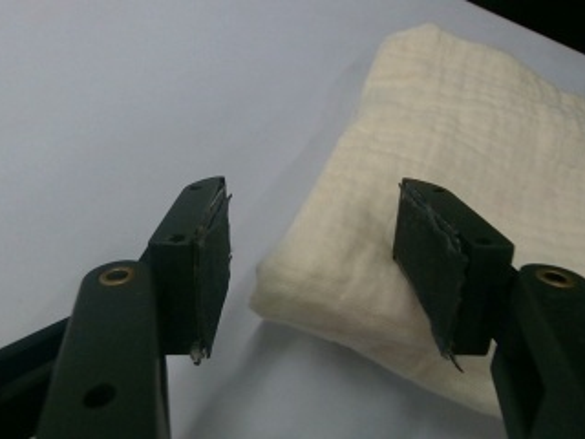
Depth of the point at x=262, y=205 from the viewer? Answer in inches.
6.1 inches.

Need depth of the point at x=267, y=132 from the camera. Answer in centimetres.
17.3 centimetres.

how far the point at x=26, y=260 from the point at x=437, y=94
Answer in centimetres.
16.6 centimetres.

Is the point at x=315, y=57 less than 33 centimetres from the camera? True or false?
True.

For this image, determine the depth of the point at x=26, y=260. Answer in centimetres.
13.4 centimetres.

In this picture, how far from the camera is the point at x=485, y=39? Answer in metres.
0.222 metres.

